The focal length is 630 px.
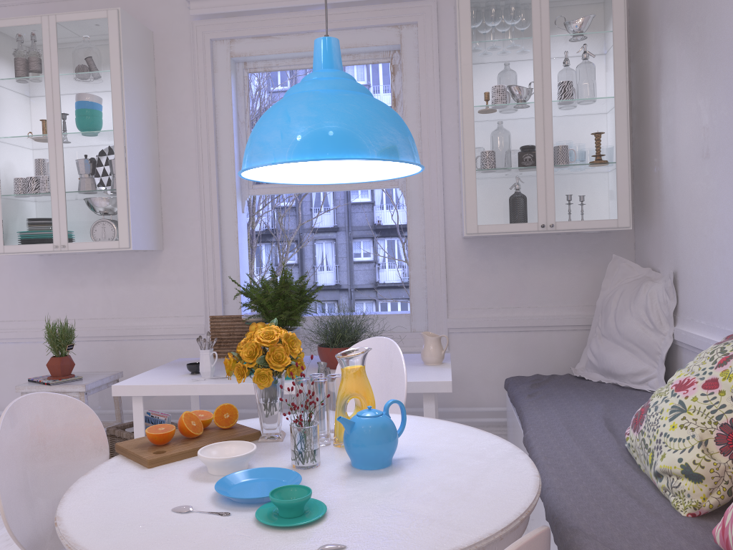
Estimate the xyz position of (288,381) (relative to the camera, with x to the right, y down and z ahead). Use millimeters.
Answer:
(-340, 465, 2779)

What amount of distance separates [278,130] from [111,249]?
212 cm

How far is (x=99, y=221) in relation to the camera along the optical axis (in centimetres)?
348

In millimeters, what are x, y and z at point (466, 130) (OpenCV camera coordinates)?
(506, -731, 3217)

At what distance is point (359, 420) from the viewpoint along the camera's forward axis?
158 centimetres

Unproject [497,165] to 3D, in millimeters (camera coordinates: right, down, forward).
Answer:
(663, -555, 3205)

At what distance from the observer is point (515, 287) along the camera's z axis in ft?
11.8

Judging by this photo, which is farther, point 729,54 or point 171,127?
point 171,127

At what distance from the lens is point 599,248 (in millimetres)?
3539

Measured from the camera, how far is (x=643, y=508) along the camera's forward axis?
1.61m

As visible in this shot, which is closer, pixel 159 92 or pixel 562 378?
pixel 562 378

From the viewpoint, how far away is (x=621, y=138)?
3.13 metres

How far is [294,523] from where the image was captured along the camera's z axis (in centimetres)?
124

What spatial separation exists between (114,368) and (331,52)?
278cm

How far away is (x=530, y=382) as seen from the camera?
3.14 metres

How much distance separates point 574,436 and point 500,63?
6.18 feet

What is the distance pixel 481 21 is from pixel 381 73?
784 millimetres

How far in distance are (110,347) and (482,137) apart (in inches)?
101

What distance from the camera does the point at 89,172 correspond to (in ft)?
11.4

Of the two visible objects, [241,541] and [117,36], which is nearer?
[241,541]

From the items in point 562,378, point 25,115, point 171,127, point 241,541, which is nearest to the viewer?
point 241,541

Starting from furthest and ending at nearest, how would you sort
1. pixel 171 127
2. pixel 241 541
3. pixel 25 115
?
pixel 171 127, pixel 25 115, pixel 241 541

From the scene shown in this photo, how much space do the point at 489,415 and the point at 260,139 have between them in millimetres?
2438
